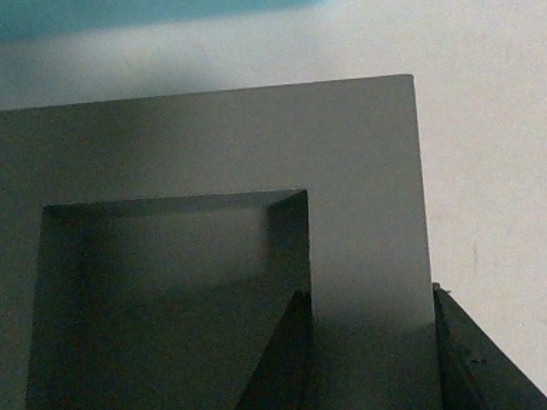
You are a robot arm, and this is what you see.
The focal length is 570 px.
Prompt: How much further from the lens than the spot at pixel column 0, row 385 is the spot at pixel column 439, row 69? Use cm.
Response: About 11.6 centimeters.

Prompt: I'd like the distance from the camera to the spot at pixel column 287, row 160. Use cm.
Response: About 9.7 centimeters.

Prompt: Estimate how far from the lens the spot at pixel column 192, row 243 is. Use cm.
Response: About 11.2 centimeters.

Prompt: Estimate the distance between the camera and the spot at pixel column 484, row 407. Use cm.
Response: About 7.2 centimeters.

Prompt: Estimate the camera's range to the spot at pixel column 53, row 343. Use cm.
Response: About 10.5 centimeters.

